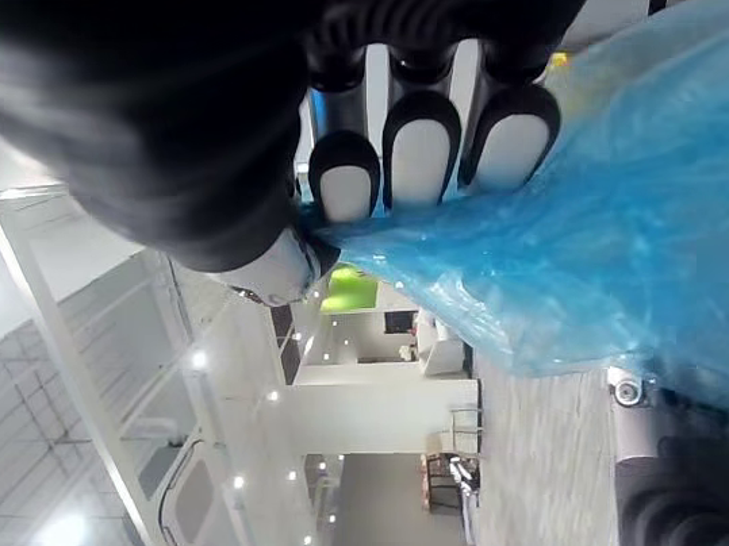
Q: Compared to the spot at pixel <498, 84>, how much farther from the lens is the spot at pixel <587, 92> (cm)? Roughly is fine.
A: 3 centimetres
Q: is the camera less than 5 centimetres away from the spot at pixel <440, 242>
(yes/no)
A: no
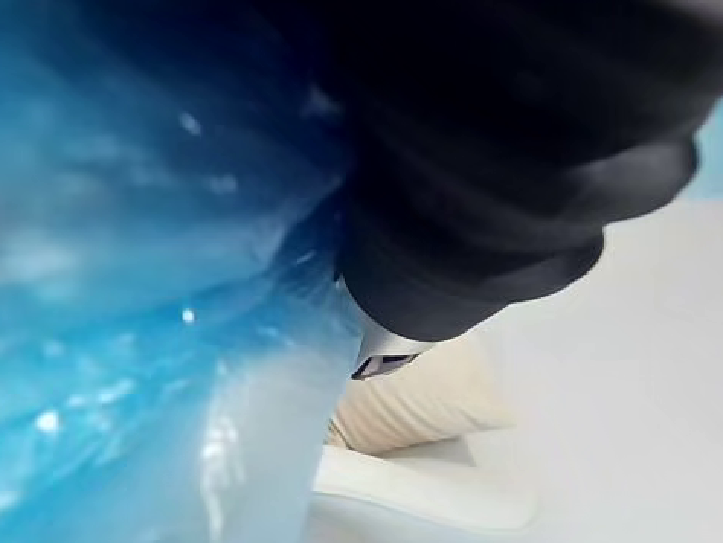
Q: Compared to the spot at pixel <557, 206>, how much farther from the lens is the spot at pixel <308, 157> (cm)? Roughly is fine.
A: 3 centimetres
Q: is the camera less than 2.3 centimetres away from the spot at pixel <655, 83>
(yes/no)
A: no
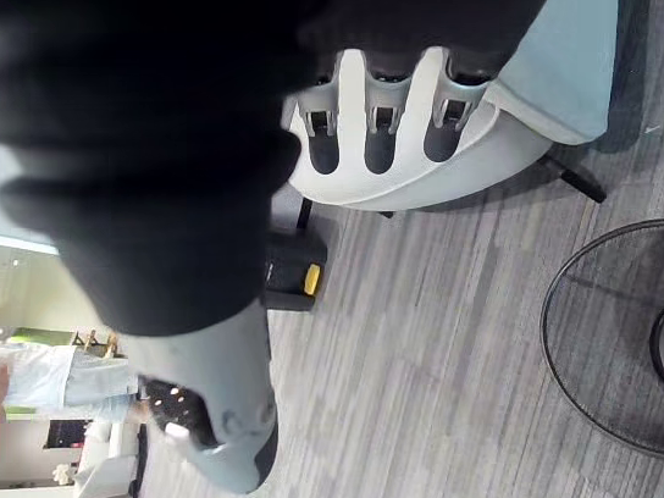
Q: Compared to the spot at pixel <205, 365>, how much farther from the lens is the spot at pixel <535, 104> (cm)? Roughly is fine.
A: 38 centimetres
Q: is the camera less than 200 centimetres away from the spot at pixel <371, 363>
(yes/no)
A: yes
